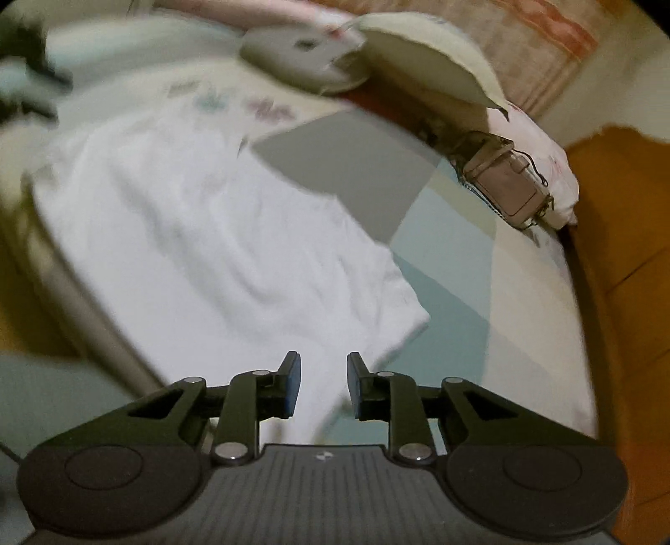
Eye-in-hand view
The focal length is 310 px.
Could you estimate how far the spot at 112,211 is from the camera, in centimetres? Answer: The camera is 24.6 cm from the spot at 112,211.
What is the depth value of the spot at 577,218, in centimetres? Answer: It's about 78.5 cm away.
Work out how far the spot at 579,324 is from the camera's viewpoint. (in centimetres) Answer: Roughly 52.5 cm.
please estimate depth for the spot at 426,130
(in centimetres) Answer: Roughly 68.5 cm from the viewpoint.
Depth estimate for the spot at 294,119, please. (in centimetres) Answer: It's about 50.4 cm away.
